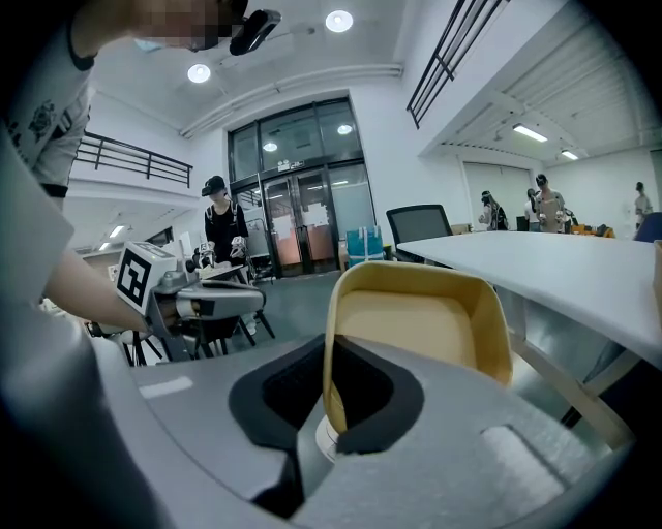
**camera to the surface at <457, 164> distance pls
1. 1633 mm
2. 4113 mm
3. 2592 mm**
3

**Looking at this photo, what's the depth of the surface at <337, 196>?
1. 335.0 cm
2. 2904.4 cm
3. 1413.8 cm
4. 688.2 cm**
1

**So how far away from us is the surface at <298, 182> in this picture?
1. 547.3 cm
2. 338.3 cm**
2

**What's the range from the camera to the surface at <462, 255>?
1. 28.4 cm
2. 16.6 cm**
1

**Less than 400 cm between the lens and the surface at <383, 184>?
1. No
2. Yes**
2

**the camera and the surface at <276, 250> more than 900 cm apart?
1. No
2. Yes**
1

